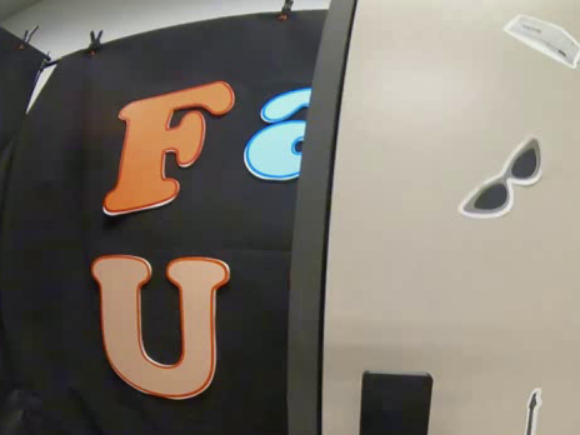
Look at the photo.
### Compute the depth of point [524, 25] in camera coordinates. Round it.
7 in.

### Looking at this photo, what's the depth of point [518, 249]? Round it.
6 in.

### dist point [490, 430] to point [518, 249]? Round it.
4 in.

### Camera distance of point [441, 136]? Round it.
7 in.

### Estimate how far from the lens point [324, 210] is. Round it.
7 in.

